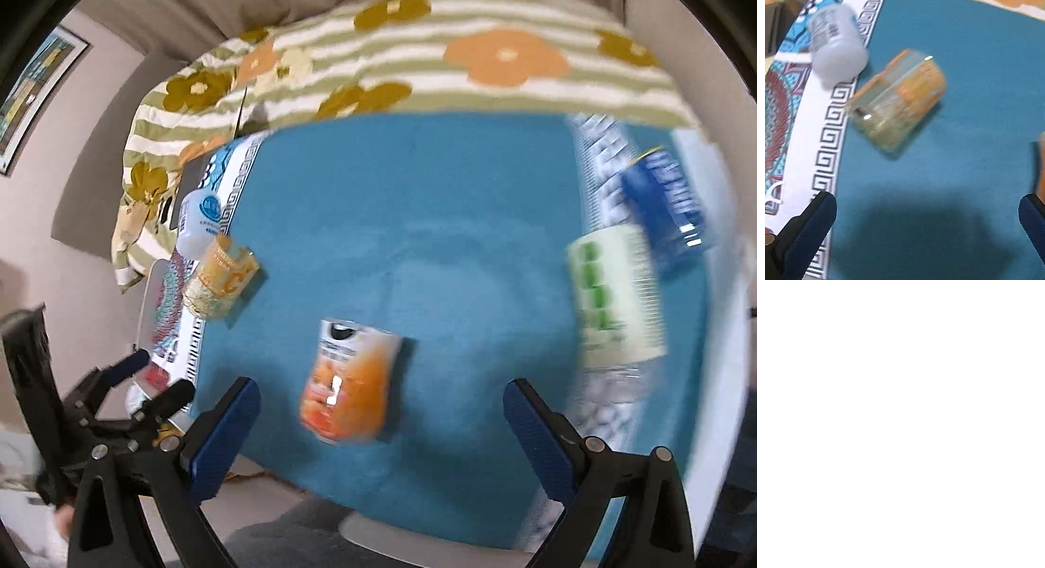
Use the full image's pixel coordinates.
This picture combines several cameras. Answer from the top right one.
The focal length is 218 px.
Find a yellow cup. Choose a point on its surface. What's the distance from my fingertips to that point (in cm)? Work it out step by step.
Where the fingertips would meet: at (928, 189), depth ≈ 13.1 cm
Yellow cup: at (897, 103), depth ≈ 16.8 cm
Forward = object depth − fingertip depth = 16.8 − 13.1 = 3.7 cm
Right of the fingertips ≈ -2.4 cm
Down from the fingertips ≈ -5.8 cm
Distance = √(forward² + right² + down²) = √(3.7² + (-2.4)² + (-5.8)²) = 7.3 cm
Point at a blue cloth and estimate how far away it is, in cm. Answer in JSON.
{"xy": [983, 64], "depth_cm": 25.7}
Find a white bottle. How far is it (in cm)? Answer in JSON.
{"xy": [836, 40], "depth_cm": 17.6}
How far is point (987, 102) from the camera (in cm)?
24.0
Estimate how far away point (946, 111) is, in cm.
23.1
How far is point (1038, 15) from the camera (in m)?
0.578
